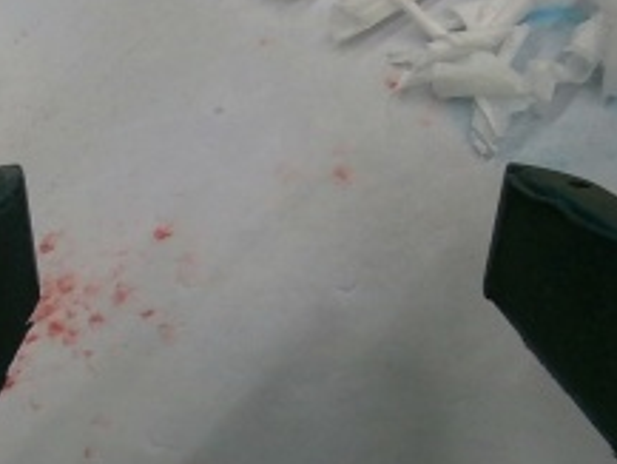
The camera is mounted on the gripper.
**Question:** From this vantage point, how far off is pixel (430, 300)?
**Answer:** 12.9 centimetres

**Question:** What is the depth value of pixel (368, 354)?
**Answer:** 12.5 centimetres

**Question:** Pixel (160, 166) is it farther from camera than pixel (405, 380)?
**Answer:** Yep

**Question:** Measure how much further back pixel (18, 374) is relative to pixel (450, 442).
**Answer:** 2.2 centimetres

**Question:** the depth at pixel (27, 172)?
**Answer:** 16.9 centimetres

